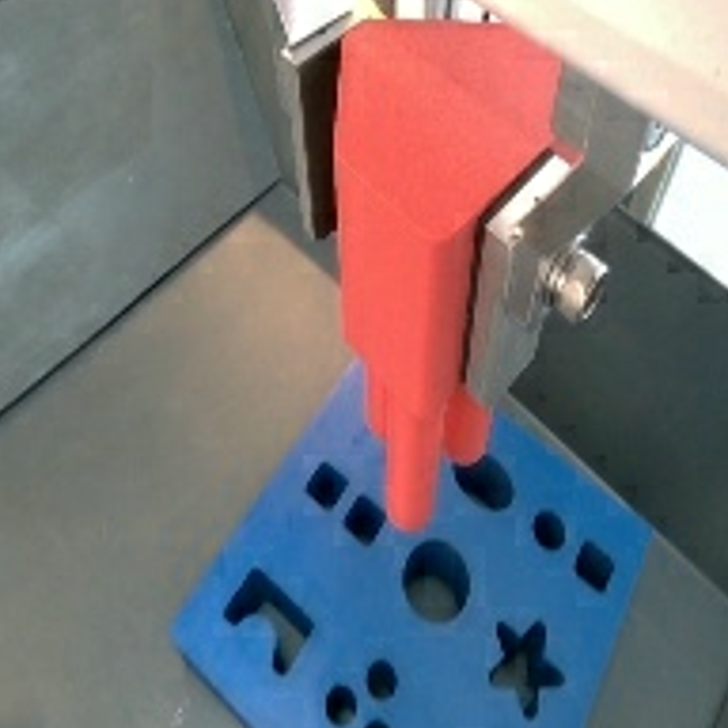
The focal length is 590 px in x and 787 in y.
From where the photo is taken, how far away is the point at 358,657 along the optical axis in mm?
353

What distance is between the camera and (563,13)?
7.1 centimetres

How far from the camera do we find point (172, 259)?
0.560 meters

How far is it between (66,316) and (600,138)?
1.675ft

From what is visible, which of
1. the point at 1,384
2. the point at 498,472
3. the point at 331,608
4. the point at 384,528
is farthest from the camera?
the point at 1,384

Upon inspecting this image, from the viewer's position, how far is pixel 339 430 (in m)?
0.426

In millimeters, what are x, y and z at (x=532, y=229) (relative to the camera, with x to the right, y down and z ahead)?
(30, -18, 104)

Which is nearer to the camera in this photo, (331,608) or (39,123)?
(331,608)

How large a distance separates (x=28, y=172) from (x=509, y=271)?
1.673 feet

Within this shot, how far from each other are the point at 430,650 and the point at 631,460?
0.650ft

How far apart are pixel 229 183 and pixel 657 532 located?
0.451m

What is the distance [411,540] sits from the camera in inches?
15.26

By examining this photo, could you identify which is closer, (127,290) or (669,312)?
(669,312)

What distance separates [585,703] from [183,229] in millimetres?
450

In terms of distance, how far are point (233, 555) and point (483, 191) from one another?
0.314m

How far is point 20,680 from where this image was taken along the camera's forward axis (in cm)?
39.6

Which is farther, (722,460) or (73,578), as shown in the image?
(73,578)

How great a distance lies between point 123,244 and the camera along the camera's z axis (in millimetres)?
538

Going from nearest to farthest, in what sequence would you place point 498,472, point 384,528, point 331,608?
point 331,608
point 384,528
point 498,472

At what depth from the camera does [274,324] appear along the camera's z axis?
0.534 meters

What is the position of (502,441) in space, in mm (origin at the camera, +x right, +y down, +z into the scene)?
(100, 42, 422)

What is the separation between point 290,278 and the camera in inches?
21.98

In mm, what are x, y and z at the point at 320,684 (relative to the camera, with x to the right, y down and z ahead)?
(-26, 143, 346)
